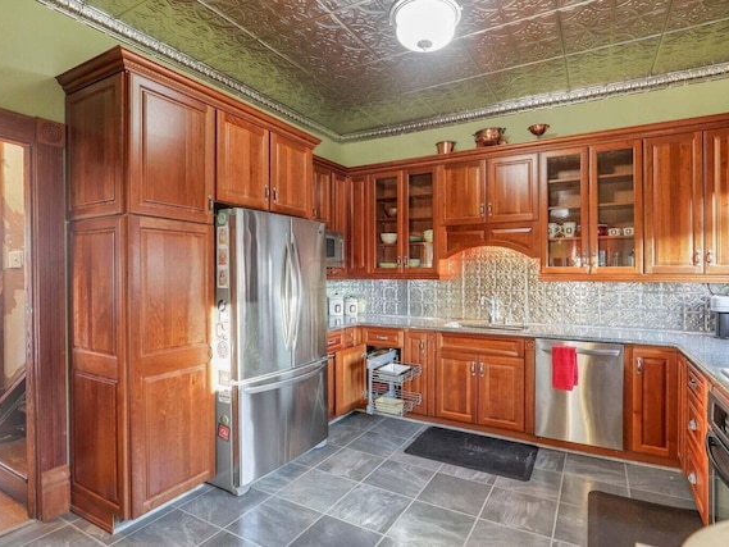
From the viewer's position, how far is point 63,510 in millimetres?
2361

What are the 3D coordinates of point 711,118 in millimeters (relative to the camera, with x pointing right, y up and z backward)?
(2389, 1066, -2749)

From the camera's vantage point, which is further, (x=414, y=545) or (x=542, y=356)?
(x=542, y=356)

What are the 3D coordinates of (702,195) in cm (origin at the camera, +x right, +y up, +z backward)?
(236, 55, -280)

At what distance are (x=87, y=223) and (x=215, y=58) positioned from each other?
58.5 inches

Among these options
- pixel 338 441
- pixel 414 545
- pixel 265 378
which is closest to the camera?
pixel 414 545

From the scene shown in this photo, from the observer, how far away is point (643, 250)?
2967 millimetres

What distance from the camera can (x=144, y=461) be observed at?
219 centimetres

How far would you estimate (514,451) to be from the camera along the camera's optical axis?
3.02 meters

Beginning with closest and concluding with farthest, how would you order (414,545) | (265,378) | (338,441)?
(414,545) → (265,378) → (338,441)

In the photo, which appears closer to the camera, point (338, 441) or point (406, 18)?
point (406, 18)

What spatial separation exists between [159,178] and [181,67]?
1.23 meters

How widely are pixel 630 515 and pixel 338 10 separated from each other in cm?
325

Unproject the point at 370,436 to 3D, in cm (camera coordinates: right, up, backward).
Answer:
(6, -133, -338)

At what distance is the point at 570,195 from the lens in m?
3.27

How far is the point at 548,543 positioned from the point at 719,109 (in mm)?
3230

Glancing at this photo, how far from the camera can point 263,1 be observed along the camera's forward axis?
2.30 m

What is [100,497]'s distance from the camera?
2.24m

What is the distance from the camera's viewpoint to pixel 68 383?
240cm

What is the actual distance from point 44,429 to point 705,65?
4861mm

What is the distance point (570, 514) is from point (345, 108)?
11.5ft

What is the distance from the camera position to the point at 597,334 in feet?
9.81

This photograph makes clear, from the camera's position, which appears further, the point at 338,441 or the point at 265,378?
the point at 338,441
